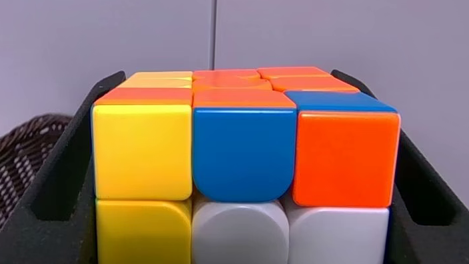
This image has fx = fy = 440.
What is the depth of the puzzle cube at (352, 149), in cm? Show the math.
Real size ≈ 1.9 cm
Opposite edges: (296, 149), (396, 149)
Size in pixels = 396 - 296 = 100 px
Distance from the camera = focal length · real size / size in pixels = 440 · 1.9 / 100 = 8.4 cm
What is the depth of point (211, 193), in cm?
8.5
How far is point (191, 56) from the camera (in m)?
0.320
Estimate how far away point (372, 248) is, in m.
0.086
